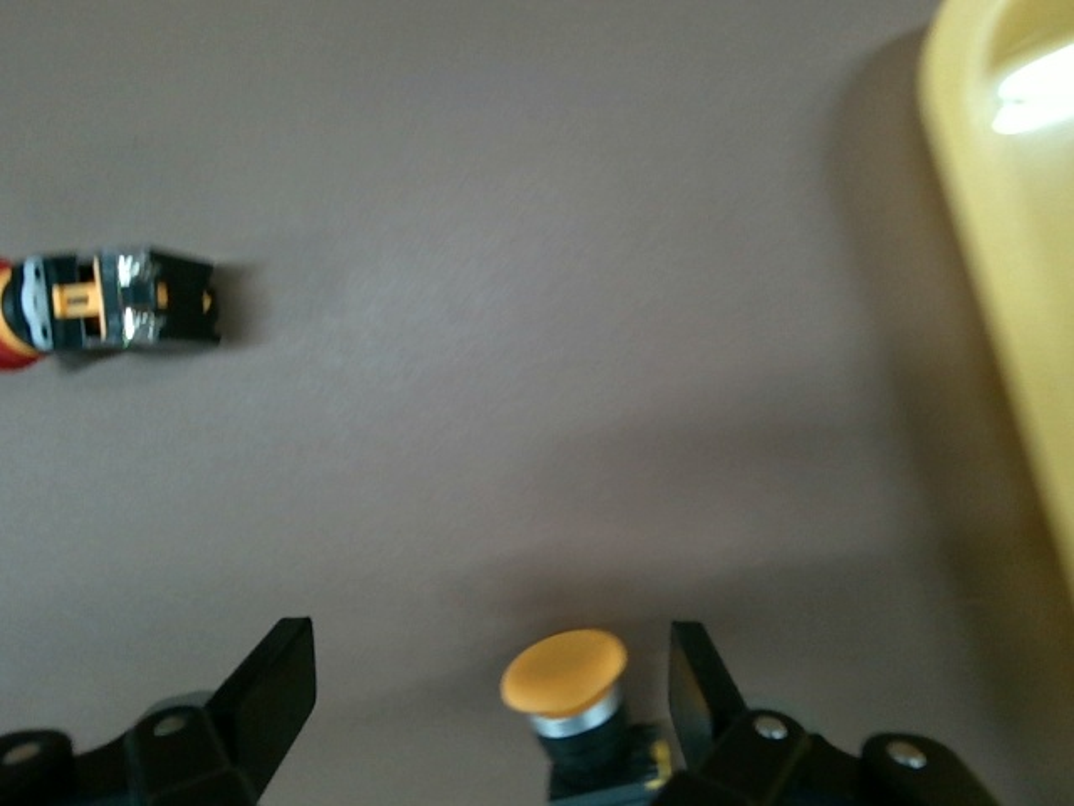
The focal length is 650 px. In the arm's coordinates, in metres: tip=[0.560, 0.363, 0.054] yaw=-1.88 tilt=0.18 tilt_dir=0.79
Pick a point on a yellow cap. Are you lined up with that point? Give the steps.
Yellow cap: at (566, 672)
Spot straight below the gripper: (535, 576)
Error right in the image ≈ 0.013 m
Error up in the image ≈ -0.023 m
Image right, in the arm's axes = (cos(yaw), sin(yaw)) = (cos(-1.88), sin(-1.88)) = (-0.304, -0.953)
Image up, in the arm's axes = (-sin(yaw), cos(yaw)) = (0.953, -0.304)
Move = error right × image right + error up × image up = 0.013 × (-0.304, -0.953) + (-0.023) × (0.953, -0.304) = (-0.026, -0.005) m
Target = tip + move = (0.560, 0.363) + (-0.026, -0.005) = (0.534, 0.358) m
Distance to move = √((-0.026)² + (-0.005)²) = 0.026 m
Lined up (within 0.02 m)? 0.026 ≥ 0.02, so no
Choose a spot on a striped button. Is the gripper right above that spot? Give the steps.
Striped button: at (101, 303)
Spot straight below the gripper: (535, 576)
Error right in the image ≈ -0.126 m
Error up in the image ≈ 0.091 m
Image right, in the arm's axes = (cos(yaw), sin(yaw)) = (cos(-1.88), sin(-1.88)) = (-0.304, -0.953)
Image up, in the arm's axes = (-sin(yaw), cos(yaw)) = (0.953, -0.304)
Move = error right × image right + error up × image up = -0.126 × (-0.304, -0.953) + 0.091 × (0.953, -0.304) = (0.125, 0.092) m
Target = tip + move = (0.560, 0.363) + (0.125, 0.092) = (0.685, 0.455) m
Distance to move = √(0.125² + 0.092²) = 0.155 m
Lined up (within 0.02 m)? 0.155 ≥ 0.02, so no
